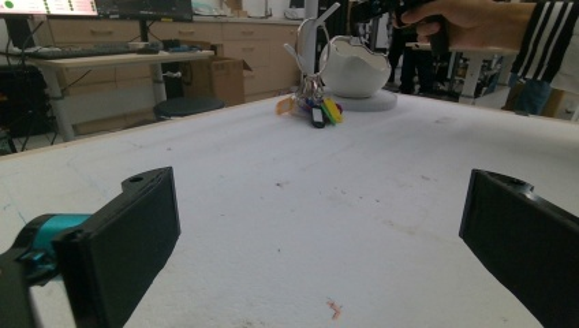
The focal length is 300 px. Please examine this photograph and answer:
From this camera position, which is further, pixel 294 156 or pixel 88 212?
pixel 294 156

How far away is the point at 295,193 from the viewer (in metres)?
0.263

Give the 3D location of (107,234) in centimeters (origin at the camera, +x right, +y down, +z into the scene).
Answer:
(-3.5, 1.3, 5.7)

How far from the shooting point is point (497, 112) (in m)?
0.543

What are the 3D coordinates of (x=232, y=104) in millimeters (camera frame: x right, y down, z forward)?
(-430, -450, 2241)

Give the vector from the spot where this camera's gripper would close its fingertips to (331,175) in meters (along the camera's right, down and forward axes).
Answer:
(0.032, 0.004, 0.185)

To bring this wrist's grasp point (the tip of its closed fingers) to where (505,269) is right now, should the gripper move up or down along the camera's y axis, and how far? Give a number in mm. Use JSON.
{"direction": "down", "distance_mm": 20}

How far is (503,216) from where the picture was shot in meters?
0.077

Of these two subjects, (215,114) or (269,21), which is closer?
(215,114)

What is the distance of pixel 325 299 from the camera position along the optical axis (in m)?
0.160

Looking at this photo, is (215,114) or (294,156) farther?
(215,114)

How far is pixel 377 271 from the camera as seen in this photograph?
18.0 cm

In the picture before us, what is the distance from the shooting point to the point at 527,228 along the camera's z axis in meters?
0.070

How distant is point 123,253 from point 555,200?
1.118 ft

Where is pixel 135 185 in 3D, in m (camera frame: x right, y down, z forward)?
(-0.039, 0.005, 0.075)

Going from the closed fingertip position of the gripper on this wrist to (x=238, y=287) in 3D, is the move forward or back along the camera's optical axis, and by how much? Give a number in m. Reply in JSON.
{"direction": "forward", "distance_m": 0.053}

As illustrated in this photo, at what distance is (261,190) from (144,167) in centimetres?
13.1

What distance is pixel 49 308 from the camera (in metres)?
0.149

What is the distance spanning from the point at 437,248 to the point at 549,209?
0.149 meters

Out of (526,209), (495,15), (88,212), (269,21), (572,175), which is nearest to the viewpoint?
(526,209)

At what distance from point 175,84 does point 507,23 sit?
2.067 meters

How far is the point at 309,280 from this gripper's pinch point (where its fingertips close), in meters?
0.084

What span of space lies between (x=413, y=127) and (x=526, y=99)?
2.611 m

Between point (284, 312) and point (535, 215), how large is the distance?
12.2 cm

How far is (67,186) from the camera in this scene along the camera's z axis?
0.265 meters

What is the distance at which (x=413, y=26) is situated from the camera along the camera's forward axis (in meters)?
0.422

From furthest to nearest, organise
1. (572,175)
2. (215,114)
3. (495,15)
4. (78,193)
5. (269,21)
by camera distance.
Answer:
1. (269,21)
2. (215,114)
3. (495,15)
4. (572,175)
5. (78,193)
